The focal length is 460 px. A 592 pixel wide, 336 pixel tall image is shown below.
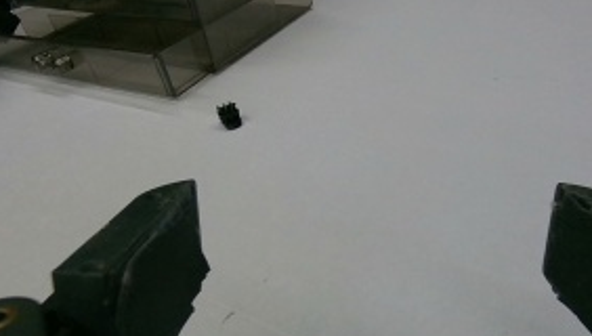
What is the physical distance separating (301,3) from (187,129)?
0.177 metres

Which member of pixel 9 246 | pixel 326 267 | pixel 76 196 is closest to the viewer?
pixel 326 267

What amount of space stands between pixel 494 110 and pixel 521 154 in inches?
1.59

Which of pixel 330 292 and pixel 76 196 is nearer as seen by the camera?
pixel 330 292

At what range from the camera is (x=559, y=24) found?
0.303m

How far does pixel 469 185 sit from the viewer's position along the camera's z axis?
0.633 feet

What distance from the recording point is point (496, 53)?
284mm

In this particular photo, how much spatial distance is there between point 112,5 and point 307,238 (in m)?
0.260

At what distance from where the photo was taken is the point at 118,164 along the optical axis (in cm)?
25.6

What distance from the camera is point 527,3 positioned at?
1.114 ft

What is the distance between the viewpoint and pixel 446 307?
14.9cm

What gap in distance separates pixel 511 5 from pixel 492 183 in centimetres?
21.7

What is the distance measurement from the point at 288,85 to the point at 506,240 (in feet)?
0.575

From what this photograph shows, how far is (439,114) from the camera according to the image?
24.1cm

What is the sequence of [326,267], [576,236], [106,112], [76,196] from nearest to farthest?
[576,236], [326,267], [76,196], [106,112]

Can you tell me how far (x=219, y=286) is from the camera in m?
0.174

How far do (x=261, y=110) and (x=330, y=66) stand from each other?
2.51 inches

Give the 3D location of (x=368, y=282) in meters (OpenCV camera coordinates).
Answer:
(0.027, 0.042, 0.163)

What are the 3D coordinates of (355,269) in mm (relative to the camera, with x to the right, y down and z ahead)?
(23, 38, 169)

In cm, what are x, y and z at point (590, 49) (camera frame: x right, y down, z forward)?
(18.2, -7.3, 26.8)

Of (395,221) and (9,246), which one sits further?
(9,246)

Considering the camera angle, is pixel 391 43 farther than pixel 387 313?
Yes

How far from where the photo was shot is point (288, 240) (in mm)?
187
